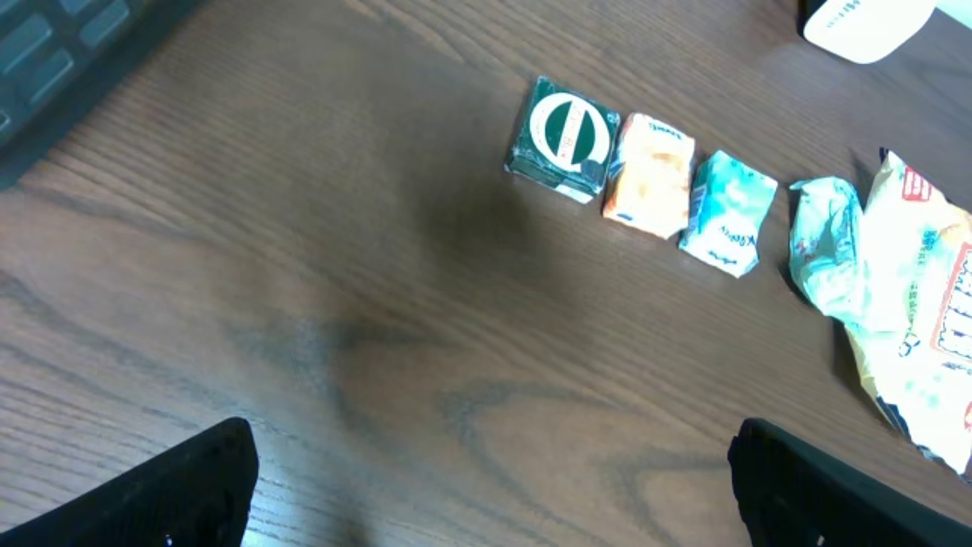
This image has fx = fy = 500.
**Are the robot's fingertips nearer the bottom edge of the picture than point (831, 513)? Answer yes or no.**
No.

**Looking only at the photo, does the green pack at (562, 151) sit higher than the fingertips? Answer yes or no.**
Yes.

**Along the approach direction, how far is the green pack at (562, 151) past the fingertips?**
24.0 cm.

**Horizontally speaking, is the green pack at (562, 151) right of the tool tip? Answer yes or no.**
Yes.

